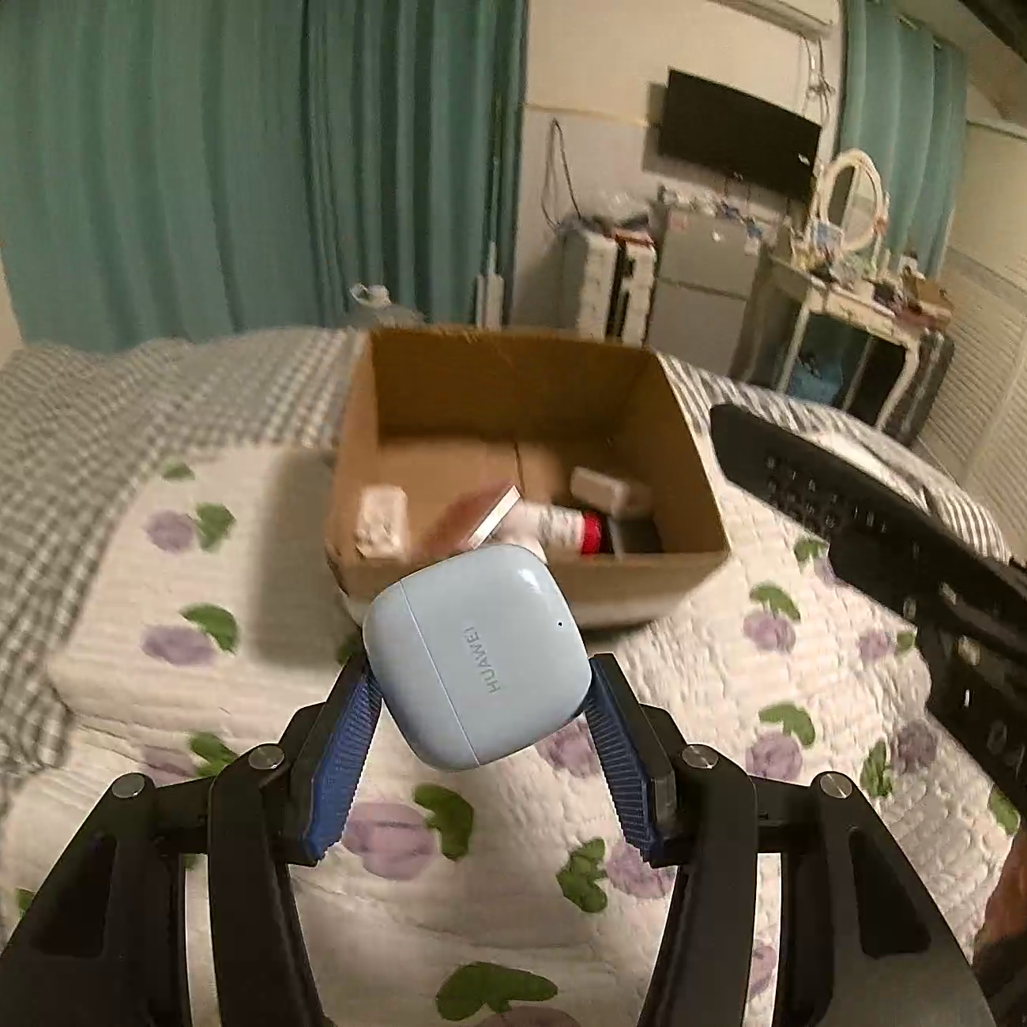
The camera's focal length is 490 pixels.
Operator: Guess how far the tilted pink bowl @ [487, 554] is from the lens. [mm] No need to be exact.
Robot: The camera can't see the tilted pink bowl from here.
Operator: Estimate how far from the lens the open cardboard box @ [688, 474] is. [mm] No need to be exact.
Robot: Approximately 295 mm.
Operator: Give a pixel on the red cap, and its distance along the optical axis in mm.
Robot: [592, 533], 328 mm
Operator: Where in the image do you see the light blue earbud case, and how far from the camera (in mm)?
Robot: [476, 651], 99 mm
